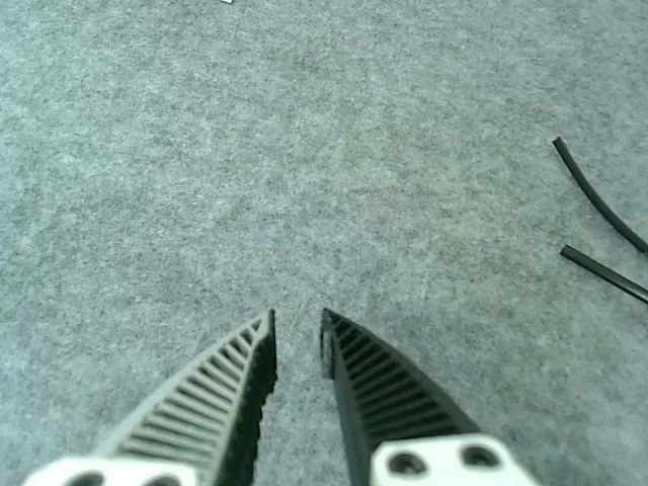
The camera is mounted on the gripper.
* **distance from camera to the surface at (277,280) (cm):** 21
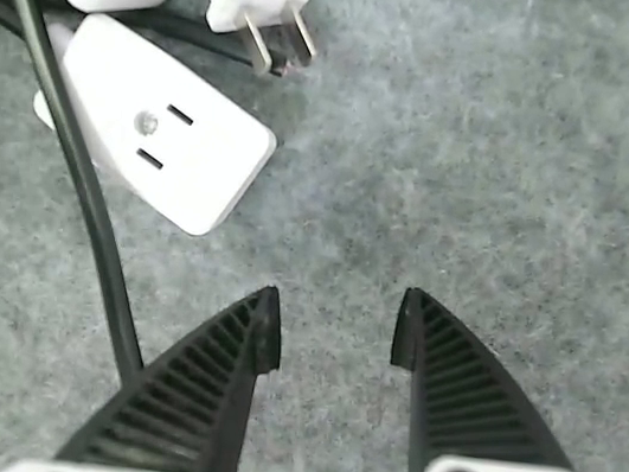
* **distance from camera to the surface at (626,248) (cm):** 15
